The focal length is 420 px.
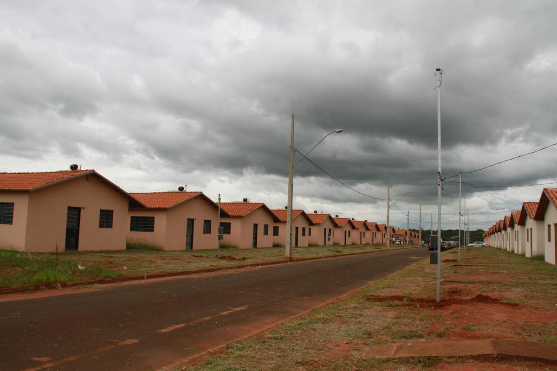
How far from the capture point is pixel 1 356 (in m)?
5.77

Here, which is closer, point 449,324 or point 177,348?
point 177,348

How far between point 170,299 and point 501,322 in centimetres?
740

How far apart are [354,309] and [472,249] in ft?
185

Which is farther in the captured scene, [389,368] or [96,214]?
[96,214]

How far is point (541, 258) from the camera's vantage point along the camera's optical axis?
89.1ft

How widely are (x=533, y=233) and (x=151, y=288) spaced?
27152mm

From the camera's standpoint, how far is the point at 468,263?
26.1 meters

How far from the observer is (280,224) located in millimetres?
44500

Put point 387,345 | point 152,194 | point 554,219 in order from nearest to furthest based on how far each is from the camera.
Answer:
1. point 387,345
2. point 554,219
3. point 152,194

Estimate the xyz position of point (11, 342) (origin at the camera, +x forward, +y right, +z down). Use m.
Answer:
(6.46, -4.08, 2.40)

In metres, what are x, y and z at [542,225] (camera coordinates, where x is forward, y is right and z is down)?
(28.02, 17.53, 2.66)

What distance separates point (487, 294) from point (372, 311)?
4490mm

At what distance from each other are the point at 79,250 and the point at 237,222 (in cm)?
1563

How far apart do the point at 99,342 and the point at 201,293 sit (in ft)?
17.4

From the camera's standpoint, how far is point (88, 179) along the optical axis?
2209 cm

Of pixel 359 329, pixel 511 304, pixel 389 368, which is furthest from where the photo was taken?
pixel 511 304

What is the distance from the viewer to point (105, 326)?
25.1ft

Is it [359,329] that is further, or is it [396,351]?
[359,329]

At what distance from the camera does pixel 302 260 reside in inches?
1097

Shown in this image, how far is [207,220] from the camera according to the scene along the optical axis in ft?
104

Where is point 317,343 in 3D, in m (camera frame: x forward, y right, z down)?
(6.54, 0.60, 2.45)

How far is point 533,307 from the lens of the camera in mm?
9492
